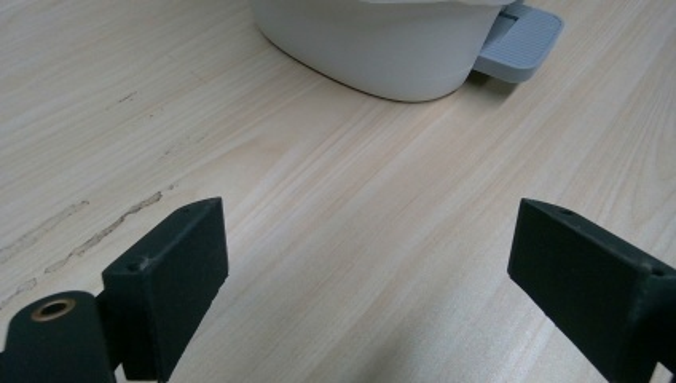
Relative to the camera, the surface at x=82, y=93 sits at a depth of 8.7 in.
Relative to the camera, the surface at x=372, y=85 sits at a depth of 8.4 in.
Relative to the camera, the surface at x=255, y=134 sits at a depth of 8.1 in.
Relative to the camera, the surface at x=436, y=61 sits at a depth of 7.5 in.
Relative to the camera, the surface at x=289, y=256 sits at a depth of 6.5 in.
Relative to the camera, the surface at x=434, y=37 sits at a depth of 6.9 in.
